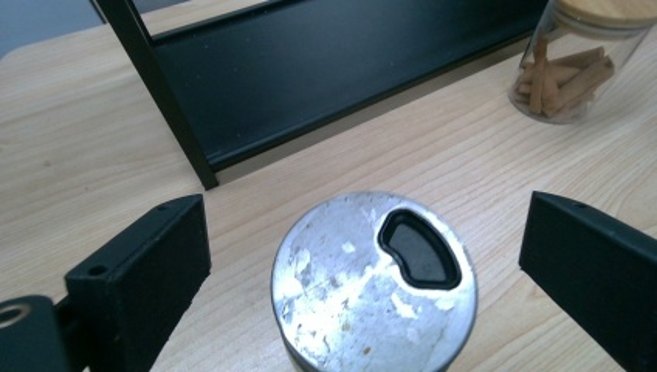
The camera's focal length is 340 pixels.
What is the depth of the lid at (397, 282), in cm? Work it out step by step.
Physical size ≈ 5.0 cm
Edge pixels: (271, 282), (476, 282)
Size in the image = 476 - 271 = 205 px
Depth = focal length * physical size / size in the image = 340 * 5.0 / 205 = 8.3 cm
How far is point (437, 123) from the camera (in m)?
0.245
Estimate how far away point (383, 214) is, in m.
0.093
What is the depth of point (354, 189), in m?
0.212
